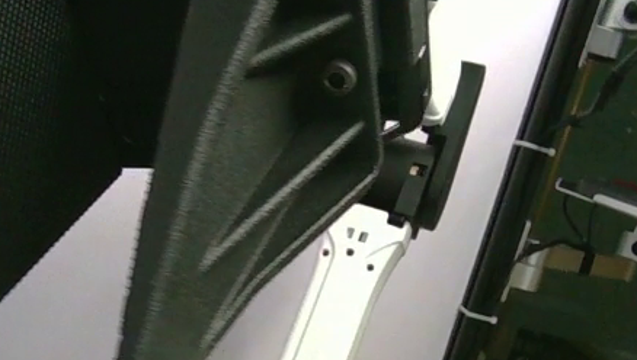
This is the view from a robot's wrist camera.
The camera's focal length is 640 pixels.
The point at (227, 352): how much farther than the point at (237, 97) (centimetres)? 63.4
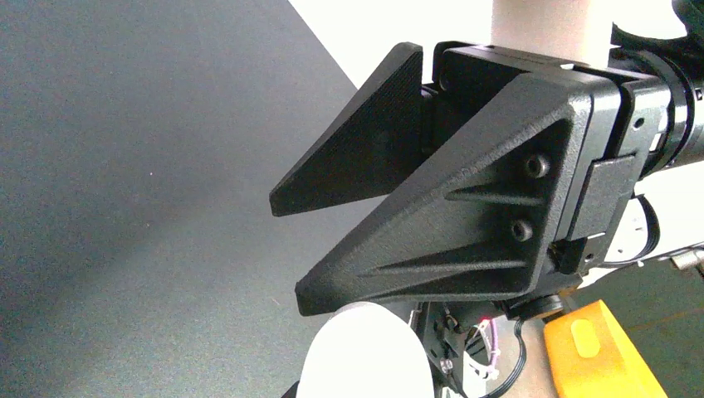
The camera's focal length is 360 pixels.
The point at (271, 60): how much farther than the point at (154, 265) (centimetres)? 23.2
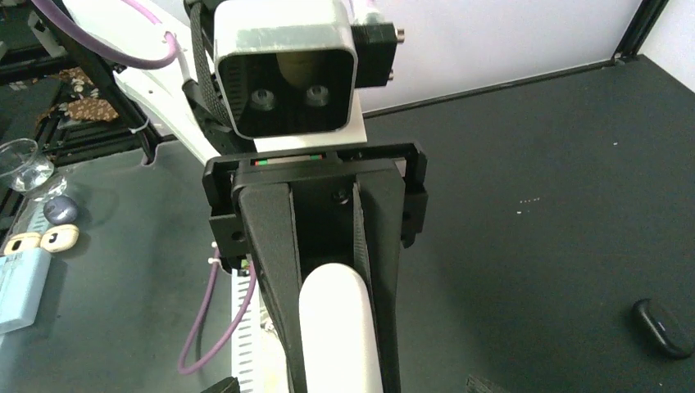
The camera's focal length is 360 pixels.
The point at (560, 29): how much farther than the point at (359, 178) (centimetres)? 54.5
